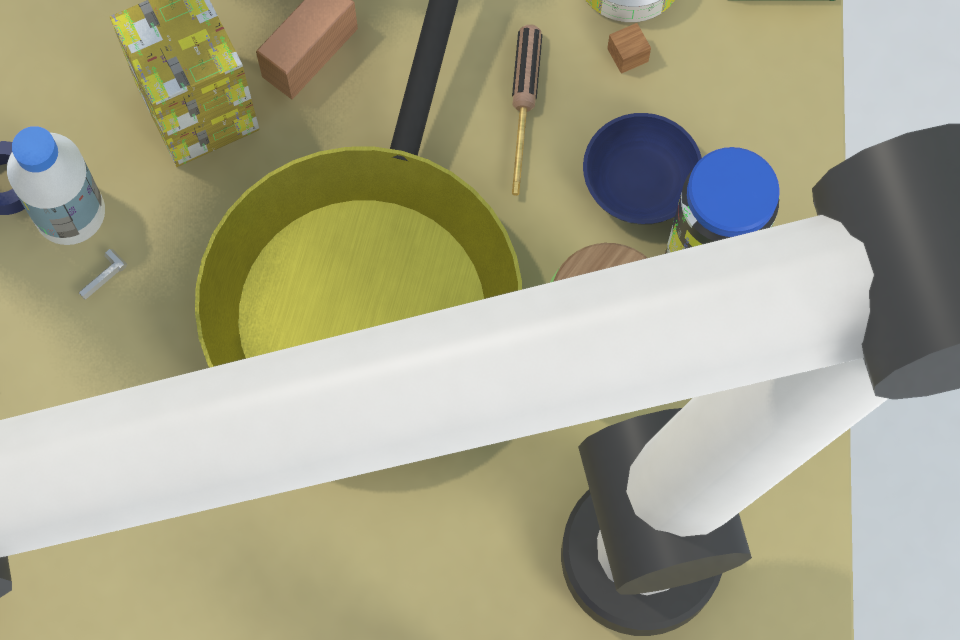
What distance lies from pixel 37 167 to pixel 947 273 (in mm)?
742

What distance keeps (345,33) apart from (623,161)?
0.241 m

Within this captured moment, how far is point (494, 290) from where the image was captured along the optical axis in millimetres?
1393

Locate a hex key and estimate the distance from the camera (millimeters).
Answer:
(105, 275), 1407 millimeters

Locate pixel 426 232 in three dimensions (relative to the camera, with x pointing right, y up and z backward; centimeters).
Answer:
(-4.1, 6.7, -142.2)

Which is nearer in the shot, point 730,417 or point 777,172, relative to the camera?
point 730,417

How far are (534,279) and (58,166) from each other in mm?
361

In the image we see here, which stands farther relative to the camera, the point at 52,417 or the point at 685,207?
the point at 685,207

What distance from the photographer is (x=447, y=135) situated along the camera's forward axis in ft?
4.765

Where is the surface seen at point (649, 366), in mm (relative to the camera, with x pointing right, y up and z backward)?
(75, -21, -825)

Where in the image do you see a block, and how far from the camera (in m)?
(306, 43), 1.425 m

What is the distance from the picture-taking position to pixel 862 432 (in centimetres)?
232.7

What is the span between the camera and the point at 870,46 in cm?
249.7

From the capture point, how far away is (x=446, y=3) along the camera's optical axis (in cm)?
141.5

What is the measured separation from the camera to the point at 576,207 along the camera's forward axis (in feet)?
4.704

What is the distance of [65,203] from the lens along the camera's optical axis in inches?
53.27

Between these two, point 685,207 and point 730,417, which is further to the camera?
point 685,207

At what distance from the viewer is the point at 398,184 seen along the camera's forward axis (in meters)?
1.417

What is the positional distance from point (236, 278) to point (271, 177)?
0.264ft
